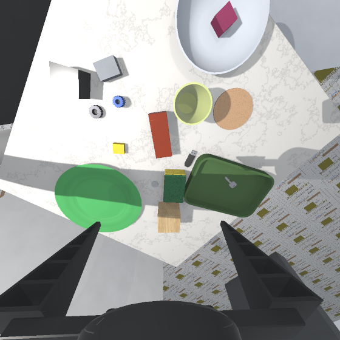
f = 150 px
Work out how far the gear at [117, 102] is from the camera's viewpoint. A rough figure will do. Approx. 32cm
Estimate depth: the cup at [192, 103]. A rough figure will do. Approx. 34cm
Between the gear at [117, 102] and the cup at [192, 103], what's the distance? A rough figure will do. Approx. 17cm
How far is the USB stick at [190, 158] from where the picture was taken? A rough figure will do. Approx. 39cm
